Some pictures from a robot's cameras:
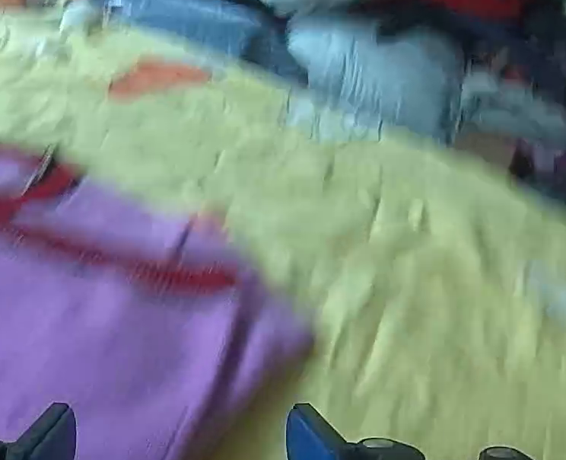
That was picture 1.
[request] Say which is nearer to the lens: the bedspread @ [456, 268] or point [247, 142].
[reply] the bedspread @ [456, 268]
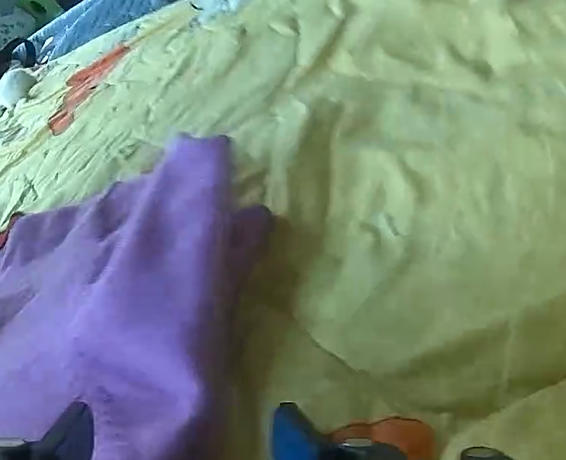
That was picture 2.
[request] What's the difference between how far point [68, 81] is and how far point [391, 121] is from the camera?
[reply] 38.1 cm
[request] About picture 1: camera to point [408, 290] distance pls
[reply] 32.6 cm
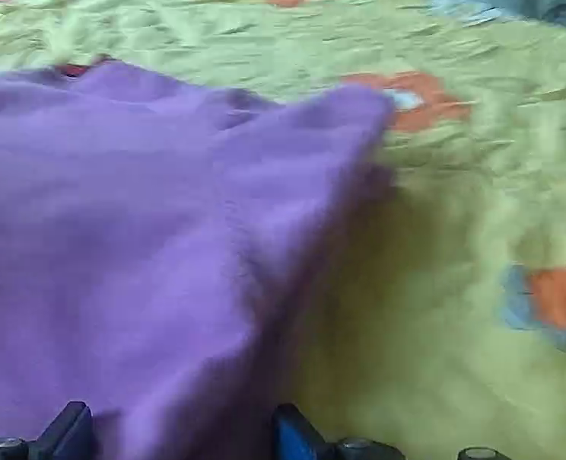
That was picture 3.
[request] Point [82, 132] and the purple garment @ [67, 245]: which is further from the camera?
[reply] point [82, 132]
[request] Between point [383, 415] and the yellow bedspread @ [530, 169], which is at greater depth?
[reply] the yellow bedspread @ [530, 169]
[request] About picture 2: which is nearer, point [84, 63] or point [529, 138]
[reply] point [529, 138]
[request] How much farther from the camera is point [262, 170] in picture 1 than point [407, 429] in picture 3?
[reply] 26.6 cm
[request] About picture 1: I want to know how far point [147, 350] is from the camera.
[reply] 23.5 cm
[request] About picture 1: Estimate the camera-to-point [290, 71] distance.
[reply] 101.4 cm
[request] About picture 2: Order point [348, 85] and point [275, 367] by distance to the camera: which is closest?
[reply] point [275, 367]
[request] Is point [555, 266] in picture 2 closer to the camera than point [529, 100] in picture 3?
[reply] yes
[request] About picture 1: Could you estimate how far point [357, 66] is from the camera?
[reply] 180.0 cm
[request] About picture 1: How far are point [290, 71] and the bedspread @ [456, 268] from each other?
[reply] 73.0 cm
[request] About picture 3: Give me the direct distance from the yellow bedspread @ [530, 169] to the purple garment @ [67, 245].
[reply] 24.4 cm
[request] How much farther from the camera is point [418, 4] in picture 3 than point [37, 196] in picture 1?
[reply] 27.8 cm
